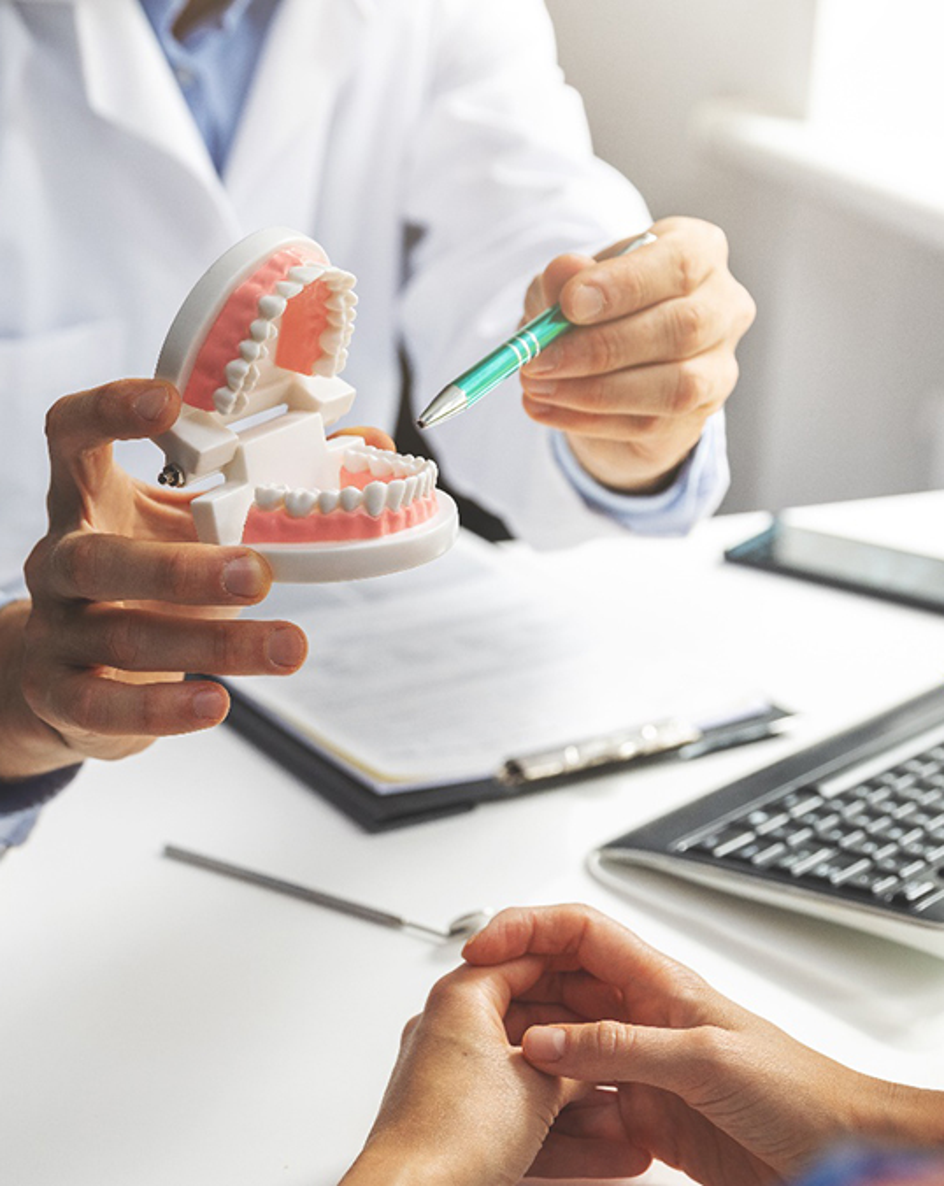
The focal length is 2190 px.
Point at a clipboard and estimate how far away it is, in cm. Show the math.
Pixel: (506, 776)
Opposite edges: (227, 723), (774, 734)
Size in pixels = sqrt((774 - 227)**2 + (734 - 723)**2) = 547 px
True size ~ 22.4 cm
Depth = focal length * true size / size in pixels = 2190 * 22.4 / 547 = 89.7 cm
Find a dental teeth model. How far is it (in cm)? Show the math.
Pixel: (290, 453)
Opposite edges: (216, 264), (360, 576)
Size in pixels = sqrt((360 - 216)**2 + (576 - 264)**2) = 344 px
True size ~ 10.5 cm
Depth = focal length * true size / size in pixels = 2190 * 10.5 / 344 = 66.8 cm
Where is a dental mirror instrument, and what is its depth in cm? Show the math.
Pixel: (328, 900)
Opposite edges: (164, 851), (479, 928)
Size in pixels = sqrt((479 - 164)**2 + (928 - 851)**2) = 324 px
True size ~ 11.7 cm
Depth = focal length * true size / size in pixels = 2190 * 11.7 / 324 = 79.1 cm
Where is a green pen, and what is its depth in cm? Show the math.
Pixel: (509, 355)
Opposite edges: (420, 427), (653, 235)
Size in pixels = sqrt((653 - 420)**2 + (427 - 235)**2) = 302 px
True size ~ 10.2 cm
Depth = focal length * true size / size in pixels = 2190 * 10.2 / 302 = 74.0 cm
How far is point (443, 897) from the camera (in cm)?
81.1
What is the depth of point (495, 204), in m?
1.210
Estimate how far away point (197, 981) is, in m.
0.764
